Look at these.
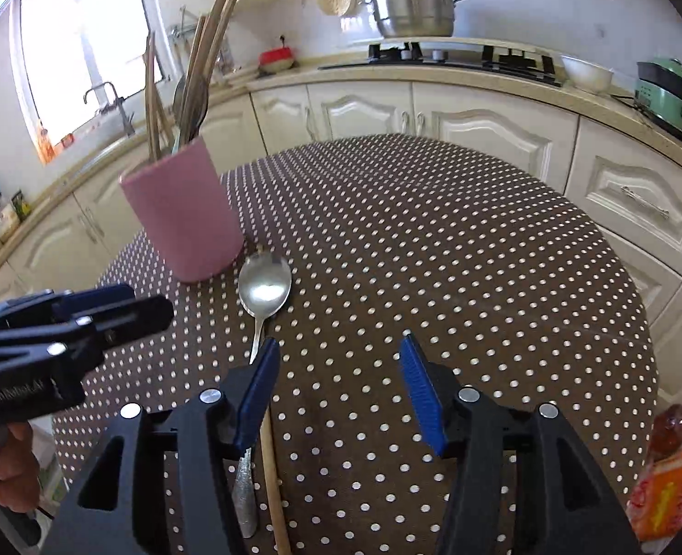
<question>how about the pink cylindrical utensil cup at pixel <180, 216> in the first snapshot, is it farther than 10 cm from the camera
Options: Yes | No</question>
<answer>Yes</answer>
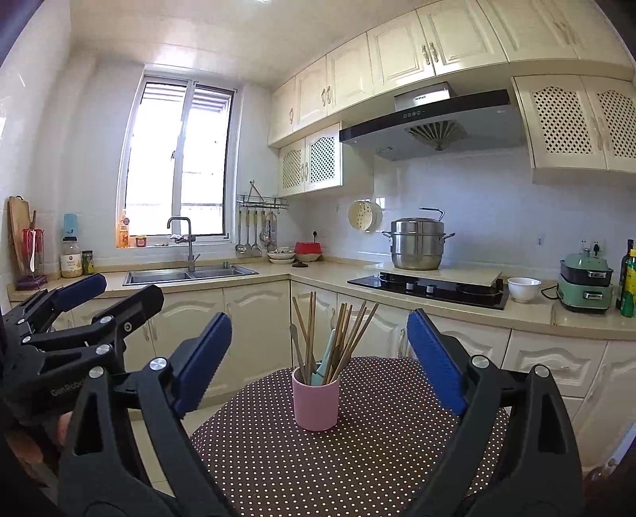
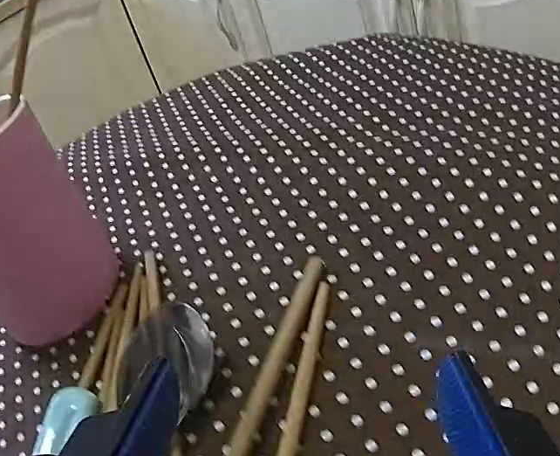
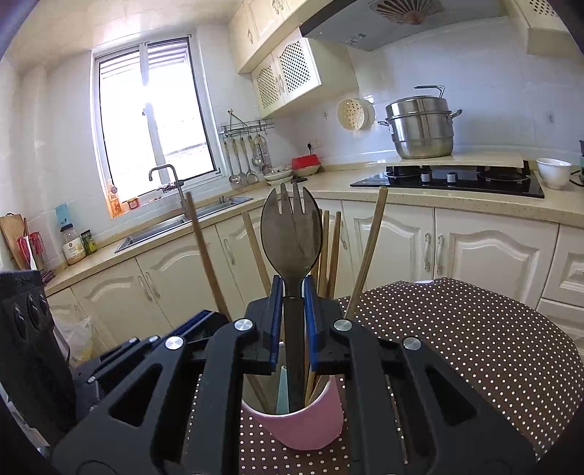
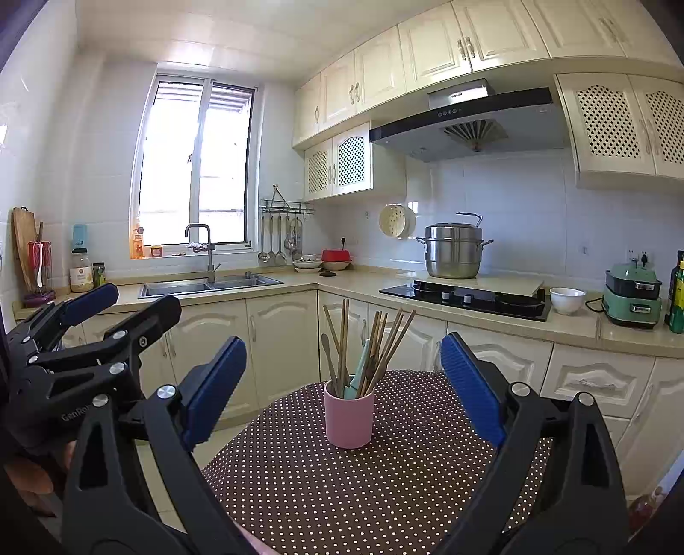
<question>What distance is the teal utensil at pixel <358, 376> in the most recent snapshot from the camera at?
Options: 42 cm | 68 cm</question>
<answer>42 cm</answer>
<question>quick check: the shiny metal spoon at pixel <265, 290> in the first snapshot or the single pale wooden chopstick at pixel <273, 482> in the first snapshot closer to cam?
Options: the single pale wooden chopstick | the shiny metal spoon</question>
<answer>the single pale wooden chopstick</answer>
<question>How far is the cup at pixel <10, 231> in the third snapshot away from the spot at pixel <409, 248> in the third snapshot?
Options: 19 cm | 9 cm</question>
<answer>19 cm</answer>
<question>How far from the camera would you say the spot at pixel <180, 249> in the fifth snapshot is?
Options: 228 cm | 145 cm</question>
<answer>145 cm</answer>
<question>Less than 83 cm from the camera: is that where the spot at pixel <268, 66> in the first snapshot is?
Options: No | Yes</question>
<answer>No</answer>
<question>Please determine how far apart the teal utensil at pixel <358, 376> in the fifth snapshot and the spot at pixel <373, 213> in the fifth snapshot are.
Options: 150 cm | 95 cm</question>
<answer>150 cm</answer>
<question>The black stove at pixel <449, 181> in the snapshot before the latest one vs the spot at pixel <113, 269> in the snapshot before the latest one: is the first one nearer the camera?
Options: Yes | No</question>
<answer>Yes</answer>
